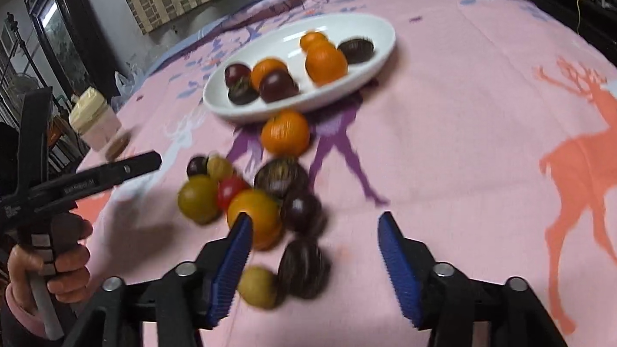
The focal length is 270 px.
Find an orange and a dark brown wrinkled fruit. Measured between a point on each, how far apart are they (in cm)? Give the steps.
Orange: pixel (284, 133), depth ~ 22.2 cm
Dark brown wrinkled fruit: pixel (282, 176), depth ~ 19.4 cm
Offset in the image plane ~ 3.3 cm
Depth offset = 22.2 - 19.4 = 2.8 cm
Total distance = sqrt(offset in the image plane**2 + depth offset**2) = sqrt(3.3**2 + 2.8**2) = 4.3 cm
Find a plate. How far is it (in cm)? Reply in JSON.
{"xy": [282, 45], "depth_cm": 41.2}
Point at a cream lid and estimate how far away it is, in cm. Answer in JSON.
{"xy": [91, 105], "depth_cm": 32.4}
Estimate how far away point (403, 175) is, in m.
0.182
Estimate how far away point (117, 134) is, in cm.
37.8
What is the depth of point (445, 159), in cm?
17.7
